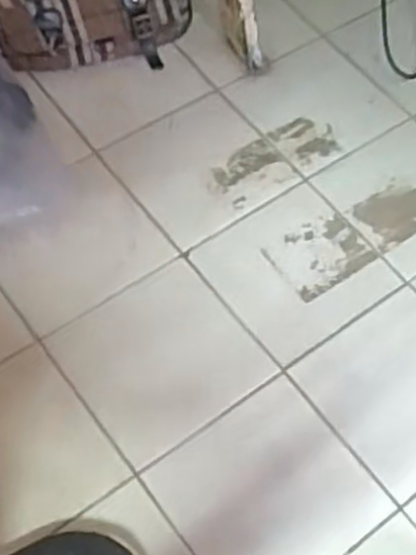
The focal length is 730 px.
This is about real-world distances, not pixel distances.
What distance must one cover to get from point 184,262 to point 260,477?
11.07 inches

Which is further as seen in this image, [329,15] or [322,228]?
[329,15]

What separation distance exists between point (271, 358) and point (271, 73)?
1.431 ft

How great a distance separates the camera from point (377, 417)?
794mm

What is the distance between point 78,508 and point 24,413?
0.13 metres

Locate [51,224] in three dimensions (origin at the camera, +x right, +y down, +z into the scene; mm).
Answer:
(-179, -61, 894)

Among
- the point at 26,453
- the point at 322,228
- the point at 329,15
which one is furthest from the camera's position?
the point at 329,15

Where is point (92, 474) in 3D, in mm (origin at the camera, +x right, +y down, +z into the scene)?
(-119, 208, 784)

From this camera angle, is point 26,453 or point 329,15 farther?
point 329,15

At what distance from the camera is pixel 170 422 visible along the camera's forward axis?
803mm

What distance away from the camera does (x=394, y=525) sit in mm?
729

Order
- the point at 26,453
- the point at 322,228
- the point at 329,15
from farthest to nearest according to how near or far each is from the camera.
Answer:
the point at 329,15 → the point at 322,228 → the point at 26,453

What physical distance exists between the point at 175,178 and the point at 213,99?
14.2 cm

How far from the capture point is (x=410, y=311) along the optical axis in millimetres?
851

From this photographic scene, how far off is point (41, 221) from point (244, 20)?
0.40 metres

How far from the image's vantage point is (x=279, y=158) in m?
0.97

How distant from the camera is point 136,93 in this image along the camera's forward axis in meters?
1.03

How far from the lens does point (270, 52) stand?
3.472 ft

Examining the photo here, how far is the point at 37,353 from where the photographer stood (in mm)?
860

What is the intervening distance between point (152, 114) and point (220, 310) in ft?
0.99

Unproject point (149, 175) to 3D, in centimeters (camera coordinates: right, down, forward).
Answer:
(-7.1, -12.9, 97.0)

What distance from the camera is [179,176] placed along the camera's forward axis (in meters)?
0.97
